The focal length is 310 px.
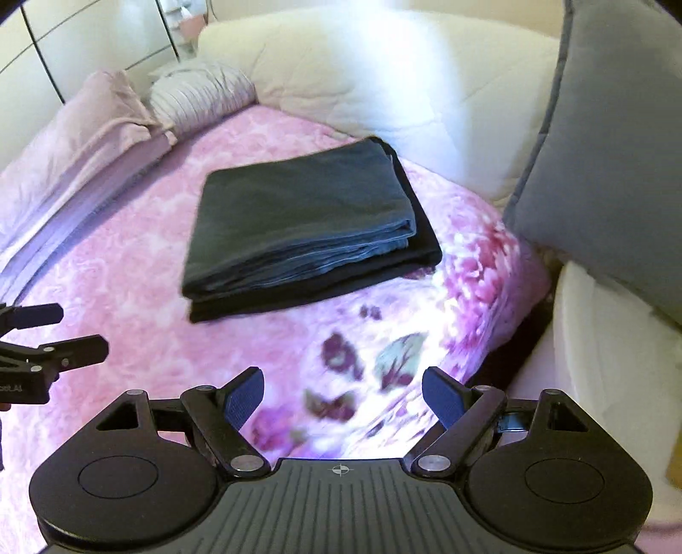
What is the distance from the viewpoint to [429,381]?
0.393ft

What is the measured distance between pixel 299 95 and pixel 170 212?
1.290 ft

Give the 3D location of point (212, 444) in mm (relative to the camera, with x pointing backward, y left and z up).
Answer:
(-64, 27, -34)

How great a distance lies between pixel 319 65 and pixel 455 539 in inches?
28.47

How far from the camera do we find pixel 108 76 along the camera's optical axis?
58.0 cm

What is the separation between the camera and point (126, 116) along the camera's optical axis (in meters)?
0.56

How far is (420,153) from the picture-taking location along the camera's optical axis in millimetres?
495

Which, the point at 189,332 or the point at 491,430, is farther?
the point at 189,332

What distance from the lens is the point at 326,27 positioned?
19.08 inches

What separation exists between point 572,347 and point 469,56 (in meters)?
0.43

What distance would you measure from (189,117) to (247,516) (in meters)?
0.91

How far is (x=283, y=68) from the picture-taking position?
615mm

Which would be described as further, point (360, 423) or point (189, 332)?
point (189, 332)

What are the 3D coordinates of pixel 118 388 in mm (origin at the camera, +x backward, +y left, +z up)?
(-400, 331, -143)

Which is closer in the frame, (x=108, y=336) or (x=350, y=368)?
(x=350, y=368)

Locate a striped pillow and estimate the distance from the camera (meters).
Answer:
[200, 93], 0.691 meters

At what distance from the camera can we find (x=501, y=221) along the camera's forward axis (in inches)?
17.15

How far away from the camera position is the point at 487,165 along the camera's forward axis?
41.7cm
